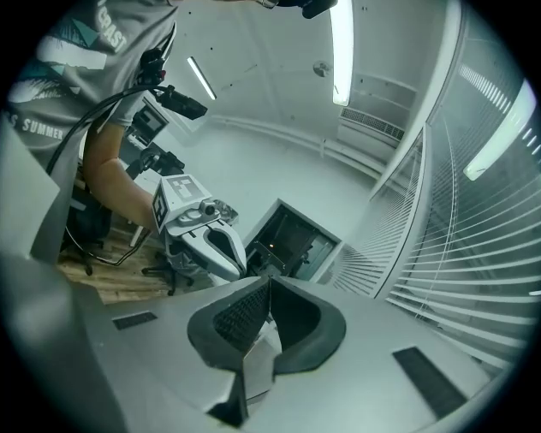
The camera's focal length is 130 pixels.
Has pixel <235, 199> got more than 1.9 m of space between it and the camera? yes
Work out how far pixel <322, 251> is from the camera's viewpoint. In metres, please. That's 2.01 m.
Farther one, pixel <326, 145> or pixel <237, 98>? Pixel <237, 98> is further.
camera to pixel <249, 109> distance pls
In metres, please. Pixel <249, 109> sits about 2.74 m away.
